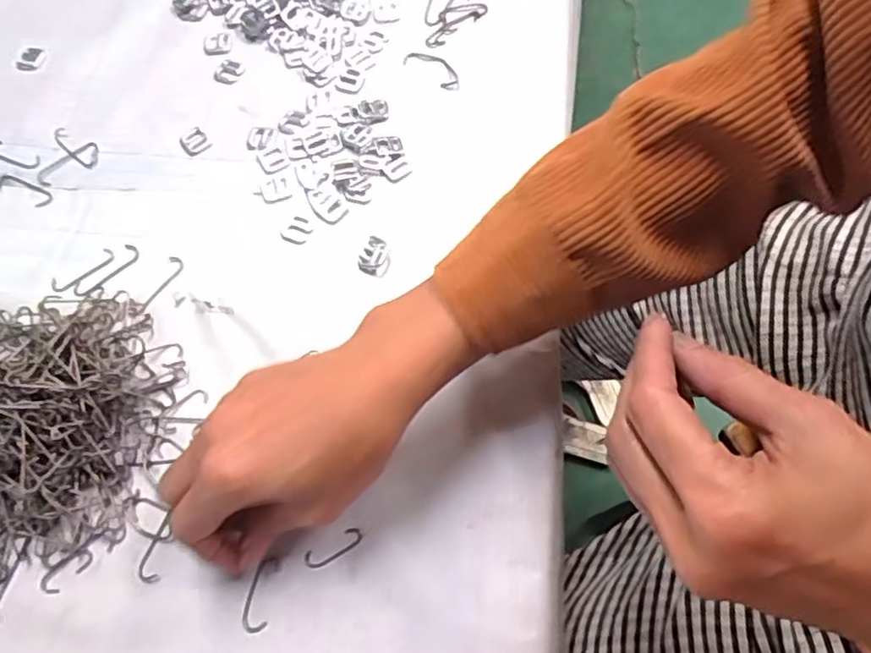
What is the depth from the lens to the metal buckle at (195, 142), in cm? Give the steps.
Edges: (183, 149), (206, 133)
Actual size across the view ≈ 1.8 cm
Size in the image = √((206 − 183)² + (149 − 133)²) = 28 px
Focal length ≈ 660 px
Depth = focal length × actual size / size in the image = 660 × 1.8 / 28 = 42.4 cm
